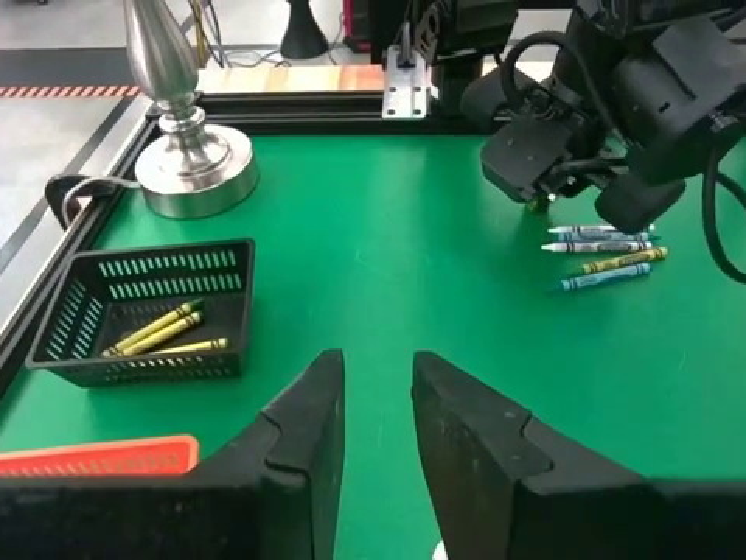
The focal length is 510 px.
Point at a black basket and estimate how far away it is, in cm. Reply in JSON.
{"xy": [123, 287], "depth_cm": 43.5}
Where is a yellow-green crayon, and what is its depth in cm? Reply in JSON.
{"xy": [656, 254], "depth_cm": 43.0}
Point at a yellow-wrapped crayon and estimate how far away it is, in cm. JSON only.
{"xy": [193, 319], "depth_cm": 41.6}
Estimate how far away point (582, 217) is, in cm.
47.4
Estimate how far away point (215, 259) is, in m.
0.421
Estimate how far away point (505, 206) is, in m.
0.493
